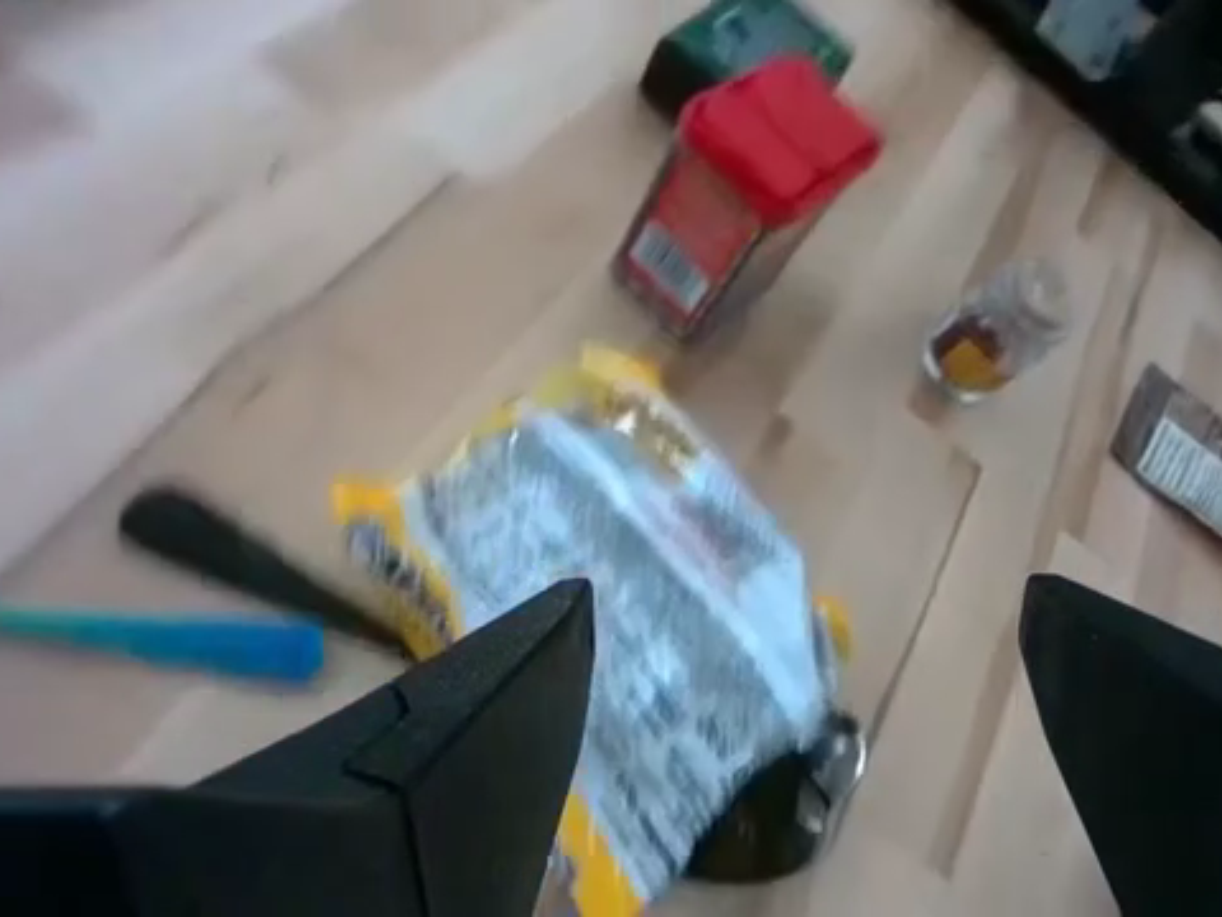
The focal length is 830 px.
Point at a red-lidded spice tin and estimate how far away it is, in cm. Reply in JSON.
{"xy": [777, 143], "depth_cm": 25.0}
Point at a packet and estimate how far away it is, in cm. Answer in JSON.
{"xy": [1179, 447], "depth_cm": 40.2}
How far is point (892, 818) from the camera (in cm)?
26.9
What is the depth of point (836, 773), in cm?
24.7
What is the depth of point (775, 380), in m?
0.32
